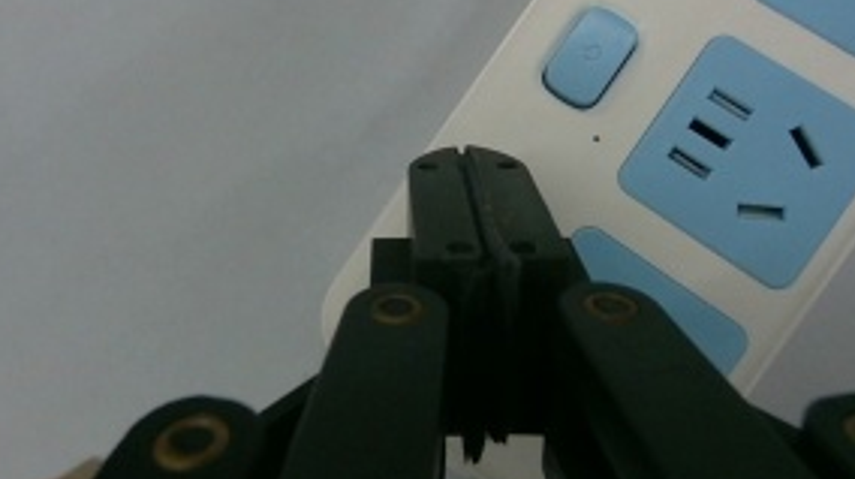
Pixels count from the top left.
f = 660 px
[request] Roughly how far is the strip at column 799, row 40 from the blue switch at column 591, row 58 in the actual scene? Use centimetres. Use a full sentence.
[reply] The real-world distance between the strip at column 799, row 40 and the blue switch at column 591, row 58 is approximately 4 centimetres.
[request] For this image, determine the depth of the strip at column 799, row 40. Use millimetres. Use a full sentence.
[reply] The distance between the lens and the strip at column 799, row 40 is 117 millimetres.
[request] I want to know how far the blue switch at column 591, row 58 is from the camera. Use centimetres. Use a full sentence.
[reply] The camera sees the blue switch at column 591, row 58 at a depth of 12 centimetres.
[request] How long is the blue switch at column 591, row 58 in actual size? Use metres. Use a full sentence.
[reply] The real-world length of the blue switch at column 591, row 58 comes to approximately 0.02 metres.
